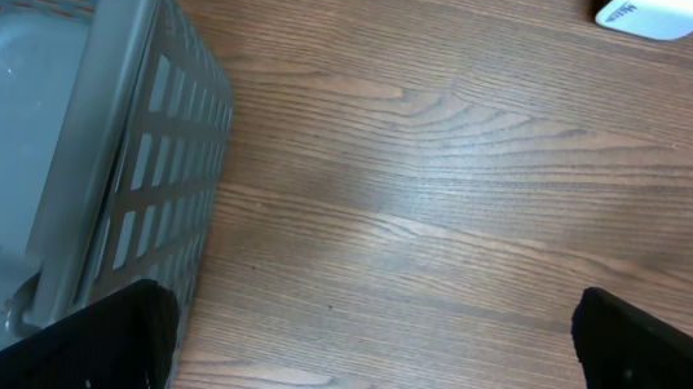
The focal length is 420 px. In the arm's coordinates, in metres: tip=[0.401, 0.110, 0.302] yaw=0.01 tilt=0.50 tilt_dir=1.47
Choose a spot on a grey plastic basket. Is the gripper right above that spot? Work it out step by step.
Grey plastic basket: pixel (93, 87)
Going straight down, the gripper lands at: (349, 206)
Offset right in the picture ≈ -0.074 m
Offset up in the picture ≈ 0.054 m
Picture right, in the arm's axes = (cos(yaw), sin(yaw)) = (cos(0.01), sin(0.01)) = (1.000, 0.010)
Picture up, in the arm's axes = (-sin(yaw), cos(yaw)) = (-0.010, 1.000)
Move = offset right * picture right + offset up * picture up = -0.074 * (1.000, 0.010) + 0.054 * (-0.010, 1.000) = (-0.075, 0.053) m
Target = tip + move = (0.401, 0.110) + (-0.075, 0.053) = (0.326, 0.163) m
Length of the move = sqrt((-0.075)^2 + 0.053^2) = 0.092 m
Lined up (within 0.02 m)? 0.092 >= 0.02, so no
